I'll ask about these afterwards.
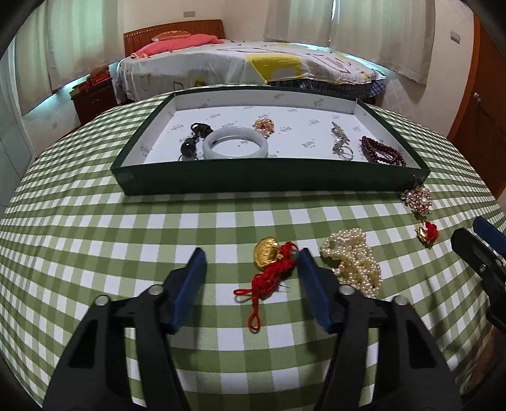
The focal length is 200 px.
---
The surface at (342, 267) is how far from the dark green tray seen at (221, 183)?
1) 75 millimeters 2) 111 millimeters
2
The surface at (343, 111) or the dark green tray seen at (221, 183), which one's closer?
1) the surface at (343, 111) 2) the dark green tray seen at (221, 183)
2
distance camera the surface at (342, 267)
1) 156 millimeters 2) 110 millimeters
2
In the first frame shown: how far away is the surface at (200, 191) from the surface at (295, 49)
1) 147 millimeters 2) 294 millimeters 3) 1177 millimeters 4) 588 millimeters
3
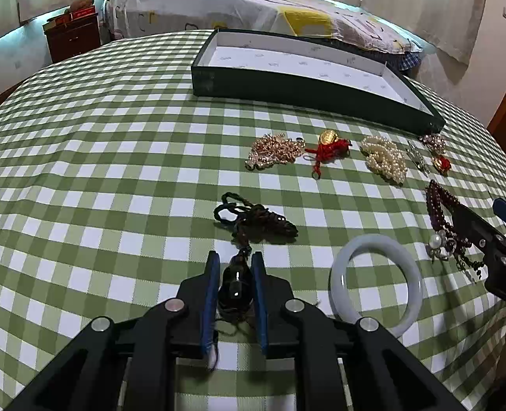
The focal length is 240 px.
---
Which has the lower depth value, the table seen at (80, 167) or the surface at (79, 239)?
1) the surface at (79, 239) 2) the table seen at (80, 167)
1
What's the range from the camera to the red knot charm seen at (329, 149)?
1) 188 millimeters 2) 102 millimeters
1
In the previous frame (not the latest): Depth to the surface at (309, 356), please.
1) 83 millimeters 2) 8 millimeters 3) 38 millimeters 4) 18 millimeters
1
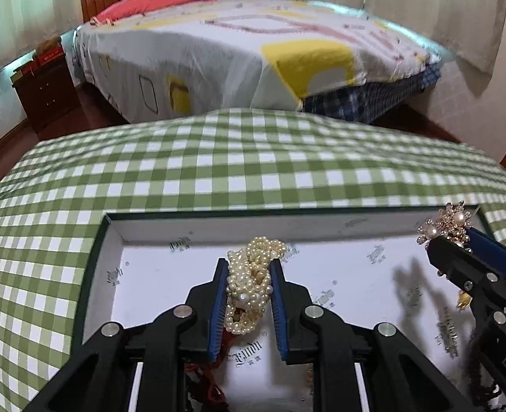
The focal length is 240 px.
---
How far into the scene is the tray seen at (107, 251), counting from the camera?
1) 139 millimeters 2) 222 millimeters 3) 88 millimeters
1
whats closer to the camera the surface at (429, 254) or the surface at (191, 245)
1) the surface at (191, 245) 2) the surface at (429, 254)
2
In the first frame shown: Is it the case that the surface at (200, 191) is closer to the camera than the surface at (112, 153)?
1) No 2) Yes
2
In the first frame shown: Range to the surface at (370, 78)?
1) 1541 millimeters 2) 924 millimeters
2
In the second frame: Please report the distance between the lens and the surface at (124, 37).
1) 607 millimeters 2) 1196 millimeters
2
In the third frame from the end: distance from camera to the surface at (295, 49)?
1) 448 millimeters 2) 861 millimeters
2
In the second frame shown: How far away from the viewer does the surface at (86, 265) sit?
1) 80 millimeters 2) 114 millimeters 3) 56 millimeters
2
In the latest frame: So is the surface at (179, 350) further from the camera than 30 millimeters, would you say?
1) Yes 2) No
1
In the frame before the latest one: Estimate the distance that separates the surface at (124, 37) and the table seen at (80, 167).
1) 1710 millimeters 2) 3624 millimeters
1
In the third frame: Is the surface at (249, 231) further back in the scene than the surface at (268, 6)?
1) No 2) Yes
1
